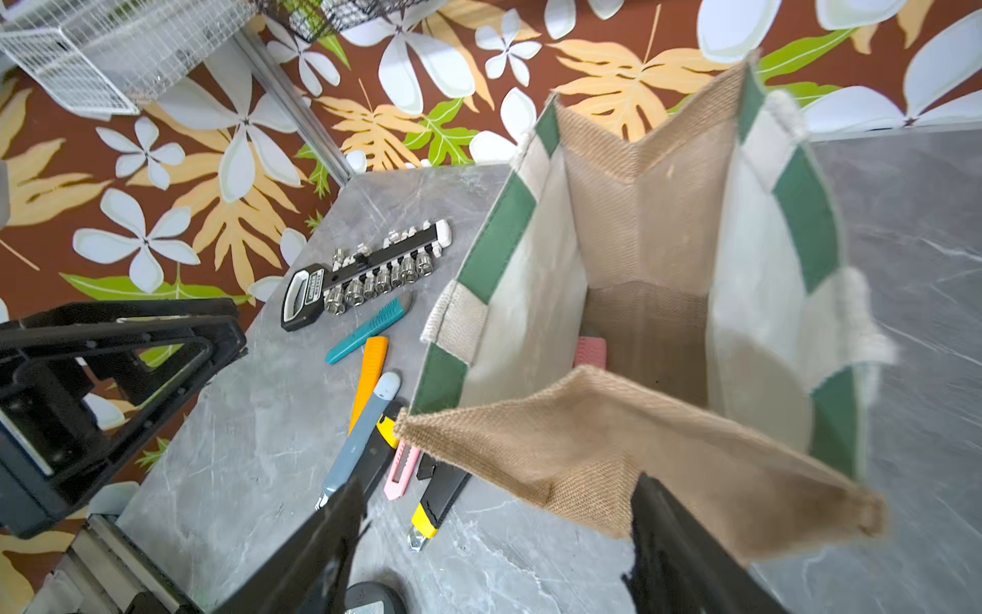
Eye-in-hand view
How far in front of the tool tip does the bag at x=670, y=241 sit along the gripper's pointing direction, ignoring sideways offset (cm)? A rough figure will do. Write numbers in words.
twenty-six centimetres
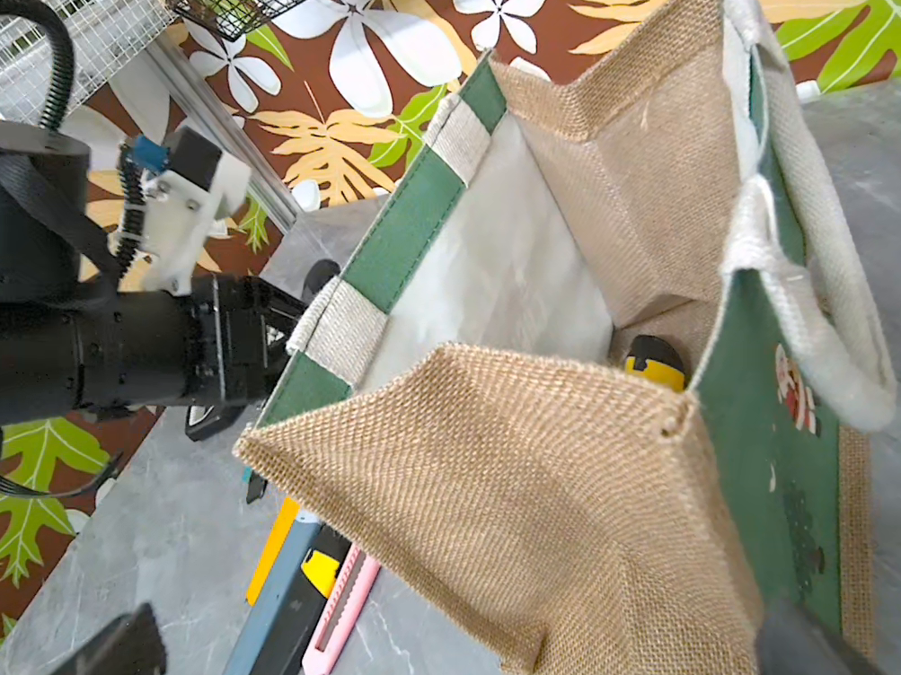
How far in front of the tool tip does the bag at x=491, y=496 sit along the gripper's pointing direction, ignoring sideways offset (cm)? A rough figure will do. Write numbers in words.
twelve centimetres
